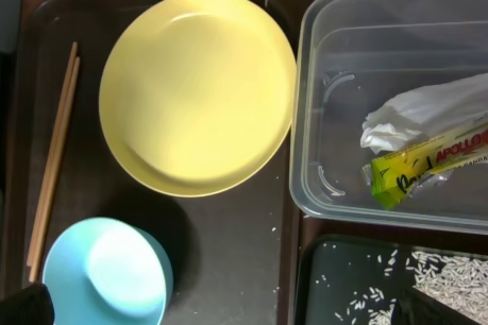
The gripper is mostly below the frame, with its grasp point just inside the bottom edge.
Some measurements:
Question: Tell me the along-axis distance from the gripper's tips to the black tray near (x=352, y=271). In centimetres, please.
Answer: 16.1 centimetres

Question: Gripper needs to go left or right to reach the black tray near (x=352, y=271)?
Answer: right

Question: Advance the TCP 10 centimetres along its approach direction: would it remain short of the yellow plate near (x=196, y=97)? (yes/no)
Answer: yes

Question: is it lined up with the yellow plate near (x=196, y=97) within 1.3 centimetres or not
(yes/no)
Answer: no

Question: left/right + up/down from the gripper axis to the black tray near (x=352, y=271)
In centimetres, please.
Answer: right: 11.0 centimetres, down: 10.9 centimetres

